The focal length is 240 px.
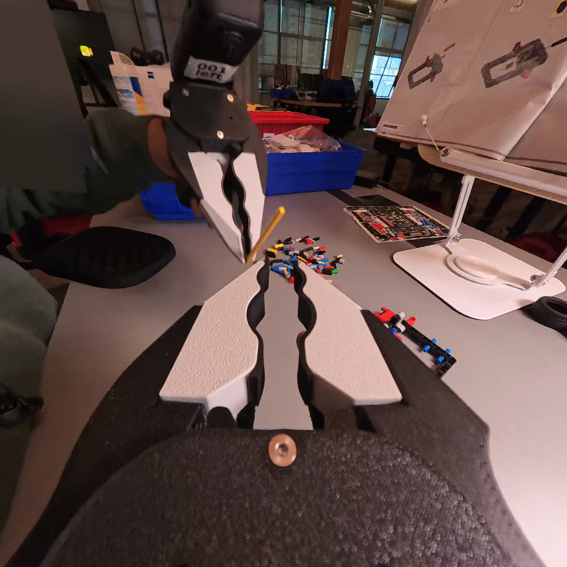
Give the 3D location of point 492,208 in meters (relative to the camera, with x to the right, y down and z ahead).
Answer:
(1.434, -0.517, 1.631)

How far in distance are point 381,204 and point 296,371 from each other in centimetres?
53.5

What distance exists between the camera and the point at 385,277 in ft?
1.219

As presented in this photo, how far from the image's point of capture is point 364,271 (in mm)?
384

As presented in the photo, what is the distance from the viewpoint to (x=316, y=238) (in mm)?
451

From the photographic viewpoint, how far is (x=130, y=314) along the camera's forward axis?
29.0cm

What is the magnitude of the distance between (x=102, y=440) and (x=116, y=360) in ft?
0.761

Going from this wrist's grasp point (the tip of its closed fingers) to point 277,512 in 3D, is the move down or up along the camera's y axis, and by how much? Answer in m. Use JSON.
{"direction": "down", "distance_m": 0.054}

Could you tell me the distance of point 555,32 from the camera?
0.826 ft

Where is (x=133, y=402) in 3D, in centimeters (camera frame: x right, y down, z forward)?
(-3.9, 3.1, 6.2)

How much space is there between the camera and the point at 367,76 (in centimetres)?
484.7

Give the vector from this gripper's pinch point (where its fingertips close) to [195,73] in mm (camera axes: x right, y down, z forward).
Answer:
(-72, -158, 42)

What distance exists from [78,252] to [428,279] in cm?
53.0

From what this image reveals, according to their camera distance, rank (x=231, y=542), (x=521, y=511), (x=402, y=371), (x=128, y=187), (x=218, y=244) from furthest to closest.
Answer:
(x=218, y=244), (x=128, y=187), (x=521, y=511), (x=402, y=371), (x=231, y=542)

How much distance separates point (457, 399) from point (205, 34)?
23.2 cm

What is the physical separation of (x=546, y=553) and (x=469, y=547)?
221 millimetres

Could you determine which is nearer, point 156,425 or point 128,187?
point 156,425

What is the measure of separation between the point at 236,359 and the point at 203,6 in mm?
196

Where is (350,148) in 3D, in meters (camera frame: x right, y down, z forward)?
(0.192, -0.389, 0.686)

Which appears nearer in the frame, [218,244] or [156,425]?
[156,425]

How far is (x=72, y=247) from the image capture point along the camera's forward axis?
36.4cm

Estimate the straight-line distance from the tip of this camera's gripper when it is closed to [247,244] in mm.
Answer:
81

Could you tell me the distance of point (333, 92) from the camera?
3.075 m

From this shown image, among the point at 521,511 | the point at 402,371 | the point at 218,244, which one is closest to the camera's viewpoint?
the point at 402,371

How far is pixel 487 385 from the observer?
0.239 m

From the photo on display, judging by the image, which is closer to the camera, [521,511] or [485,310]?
[521,511]

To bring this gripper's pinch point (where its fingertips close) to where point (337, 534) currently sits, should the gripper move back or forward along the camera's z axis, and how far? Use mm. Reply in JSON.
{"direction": "back", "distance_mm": 113}
